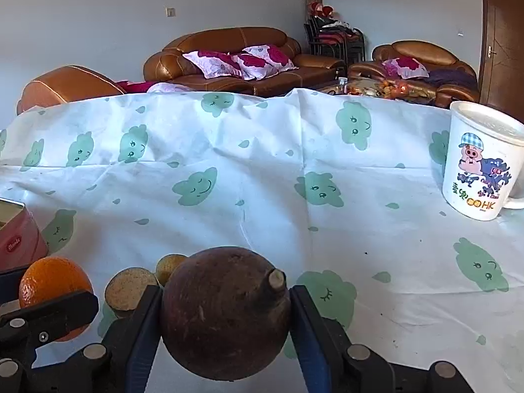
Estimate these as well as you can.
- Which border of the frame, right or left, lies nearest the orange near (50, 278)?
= left
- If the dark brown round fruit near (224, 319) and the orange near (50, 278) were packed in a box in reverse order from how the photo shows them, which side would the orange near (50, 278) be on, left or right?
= right
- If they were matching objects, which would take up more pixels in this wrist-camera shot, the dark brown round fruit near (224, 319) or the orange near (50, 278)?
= the dark brown round fruit
